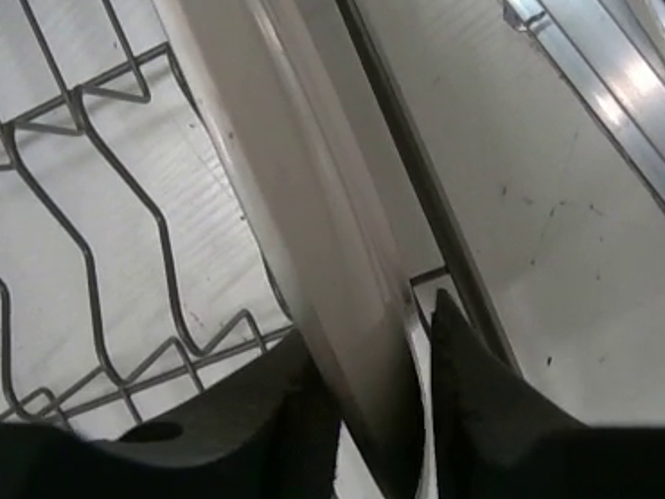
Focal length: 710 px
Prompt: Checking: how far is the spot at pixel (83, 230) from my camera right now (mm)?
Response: 301

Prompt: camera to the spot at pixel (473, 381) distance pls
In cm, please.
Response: 9.3

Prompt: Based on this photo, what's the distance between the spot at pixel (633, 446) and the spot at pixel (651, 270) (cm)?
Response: 23.6

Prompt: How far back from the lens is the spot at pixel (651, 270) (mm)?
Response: 245

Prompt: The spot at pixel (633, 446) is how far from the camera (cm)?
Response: 3.2

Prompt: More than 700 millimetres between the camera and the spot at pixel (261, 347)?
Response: nope

